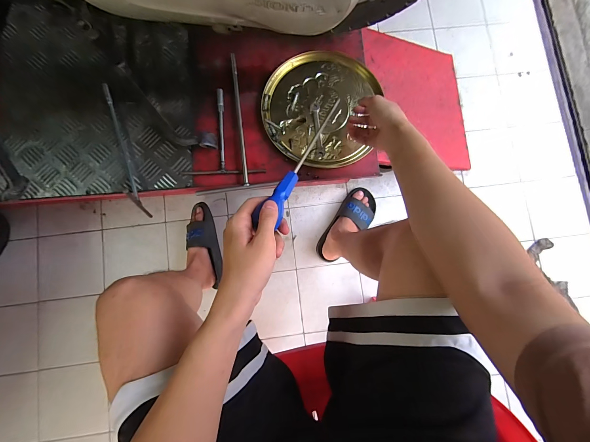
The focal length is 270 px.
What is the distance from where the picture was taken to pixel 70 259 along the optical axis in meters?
0.867

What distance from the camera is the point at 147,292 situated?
34.2 centimetres

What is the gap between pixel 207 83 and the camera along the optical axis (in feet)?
1.942

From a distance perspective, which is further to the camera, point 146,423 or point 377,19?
point 377,19

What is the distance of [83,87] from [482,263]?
0.798 metres

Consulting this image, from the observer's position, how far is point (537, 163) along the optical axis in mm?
947

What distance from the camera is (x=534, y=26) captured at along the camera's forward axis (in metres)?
1.027

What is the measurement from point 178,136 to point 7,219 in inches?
29.69

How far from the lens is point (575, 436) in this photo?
17.7cm

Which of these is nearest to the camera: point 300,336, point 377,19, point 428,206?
point 428,206

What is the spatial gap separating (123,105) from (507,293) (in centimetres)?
72.8

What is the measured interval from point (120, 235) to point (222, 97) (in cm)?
58.0

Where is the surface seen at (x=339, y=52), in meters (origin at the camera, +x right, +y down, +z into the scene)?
(0.098, -0.372, 0.600)

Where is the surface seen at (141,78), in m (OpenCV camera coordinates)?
(-0.337, -0.312, 0.595)

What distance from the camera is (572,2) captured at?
1.091 meters

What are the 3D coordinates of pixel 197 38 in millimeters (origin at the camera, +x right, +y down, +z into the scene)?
(-217, -408, 605)

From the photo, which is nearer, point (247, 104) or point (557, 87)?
point (247, 104)

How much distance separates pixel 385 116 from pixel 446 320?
0.971 ft

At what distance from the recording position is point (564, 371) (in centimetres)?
19.0

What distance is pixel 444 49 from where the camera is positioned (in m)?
0.991

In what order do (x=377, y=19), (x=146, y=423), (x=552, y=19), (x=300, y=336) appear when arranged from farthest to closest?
(x=552, y=19), (x=300, y=336), (x=377, y=19), (x=146, y=423)

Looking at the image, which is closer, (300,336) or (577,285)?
(300,336)

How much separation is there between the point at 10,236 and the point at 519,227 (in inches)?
65.45
